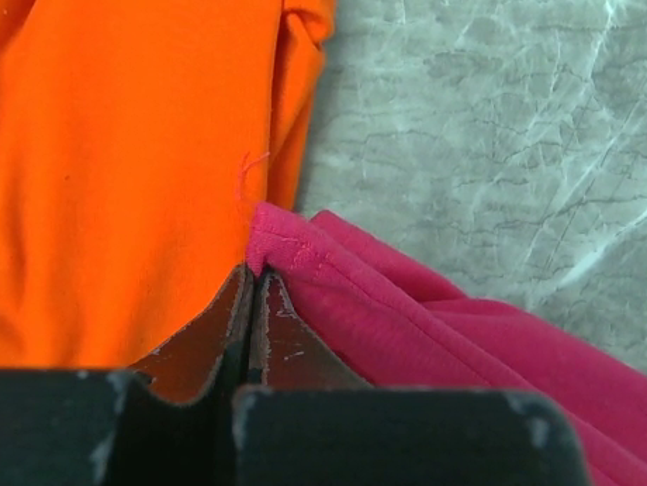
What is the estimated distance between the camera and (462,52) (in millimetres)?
213

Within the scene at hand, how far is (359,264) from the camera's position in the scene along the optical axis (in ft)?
0.546

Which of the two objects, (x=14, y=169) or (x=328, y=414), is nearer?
(x=328, y=414)

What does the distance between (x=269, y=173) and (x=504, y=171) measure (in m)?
0.088

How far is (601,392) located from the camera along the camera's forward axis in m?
0.179

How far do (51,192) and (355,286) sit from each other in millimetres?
96

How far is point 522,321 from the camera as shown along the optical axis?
0.602 feet

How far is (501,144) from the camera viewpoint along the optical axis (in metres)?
0.206

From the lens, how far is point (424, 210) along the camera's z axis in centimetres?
20.3

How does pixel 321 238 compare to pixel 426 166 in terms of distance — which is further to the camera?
pixel 426 166

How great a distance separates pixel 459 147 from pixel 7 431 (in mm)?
194

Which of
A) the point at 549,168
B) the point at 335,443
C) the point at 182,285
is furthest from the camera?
the point at 549,168

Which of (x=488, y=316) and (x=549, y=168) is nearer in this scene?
(x=488, y=316)

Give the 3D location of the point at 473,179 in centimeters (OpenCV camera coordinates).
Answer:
(5.4, -2.3, 20.4)

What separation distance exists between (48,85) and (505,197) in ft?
0.532

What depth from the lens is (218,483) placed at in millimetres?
62

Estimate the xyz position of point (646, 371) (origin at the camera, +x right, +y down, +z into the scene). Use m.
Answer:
(0.106, 0.042, 0.191)

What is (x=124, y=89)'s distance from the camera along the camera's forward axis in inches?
6.56

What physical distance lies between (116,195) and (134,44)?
5.1 centimetres

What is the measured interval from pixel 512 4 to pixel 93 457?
22.8 centimetres

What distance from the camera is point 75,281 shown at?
155mm

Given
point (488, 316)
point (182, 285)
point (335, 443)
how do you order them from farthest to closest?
point (488, 316) → point (182, 285) → point (335, 443)

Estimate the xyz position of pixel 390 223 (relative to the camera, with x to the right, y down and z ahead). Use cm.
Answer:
(2.4, -0.7, 20.3)
